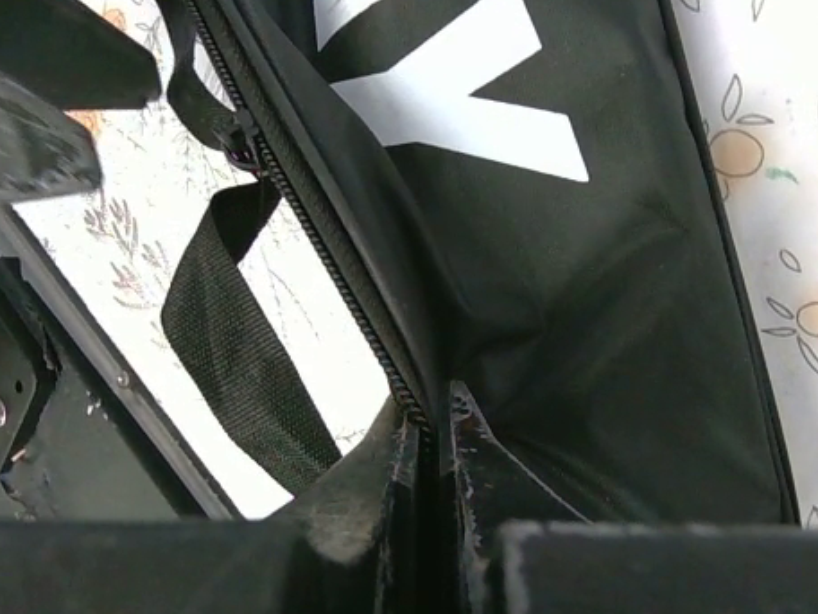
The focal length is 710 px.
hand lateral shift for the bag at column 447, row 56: Right by 0.5 cm.
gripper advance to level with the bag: 5.9 cm.
